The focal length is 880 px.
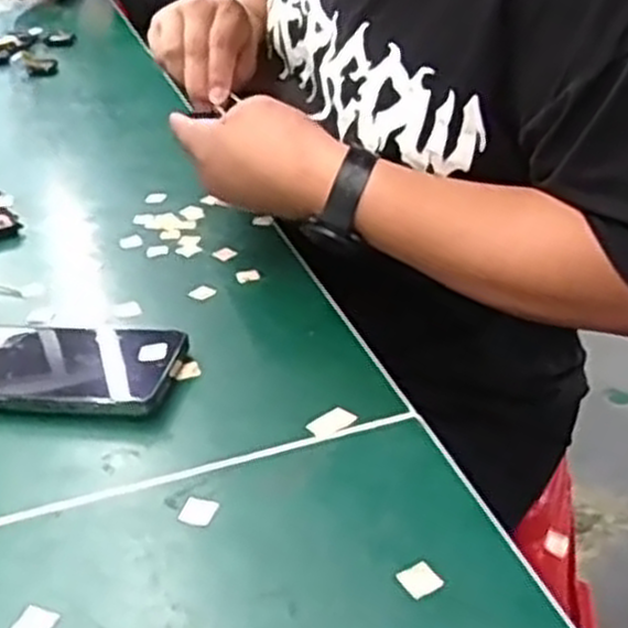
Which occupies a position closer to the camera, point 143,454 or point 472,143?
point 143,454

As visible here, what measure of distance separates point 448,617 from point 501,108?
35.1 centimetres

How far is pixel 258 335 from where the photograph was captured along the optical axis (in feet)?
1.90

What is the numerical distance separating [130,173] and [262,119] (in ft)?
0.99

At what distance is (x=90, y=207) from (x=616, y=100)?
0.45 m

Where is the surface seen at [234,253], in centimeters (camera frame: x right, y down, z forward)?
(-6.3, -4.7, 68.5)

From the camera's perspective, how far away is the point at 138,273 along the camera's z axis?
66.2 cm

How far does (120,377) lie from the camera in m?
0.52

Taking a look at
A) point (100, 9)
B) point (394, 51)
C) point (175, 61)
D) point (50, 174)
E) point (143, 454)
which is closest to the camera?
point (143, 454)

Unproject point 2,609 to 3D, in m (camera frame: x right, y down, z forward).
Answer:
(-0.138, 0.131, 0.391)

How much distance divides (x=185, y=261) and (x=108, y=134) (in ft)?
1.17

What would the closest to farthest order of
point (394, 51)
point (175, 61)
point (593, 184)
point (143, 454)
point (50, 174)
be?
1. point (143, 454)
2. point (593, 184)
3. point (394, 51)
4. point (175, 61)
5. point (50, 174)

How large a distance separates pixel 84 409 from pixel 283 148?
0.21 meters

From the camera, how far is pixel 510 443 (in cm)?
74.9

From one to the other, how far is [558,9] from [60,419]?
38.5cm

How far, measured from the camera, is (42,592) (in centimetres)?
39.8

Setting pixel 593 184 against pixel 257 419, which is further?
pixel 593 184

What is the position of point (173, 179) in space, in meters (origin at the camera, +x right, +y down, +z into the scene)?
(-0.134, -0.128, 0.826)

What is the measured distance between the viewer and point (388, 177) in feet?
1.93

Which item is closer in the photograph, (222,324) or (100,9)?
(222,324)

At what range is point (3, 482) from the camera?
0.46 meters

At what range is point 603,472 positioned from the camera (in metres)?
1.52

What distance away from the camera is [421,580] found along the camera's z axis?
39.1 cm
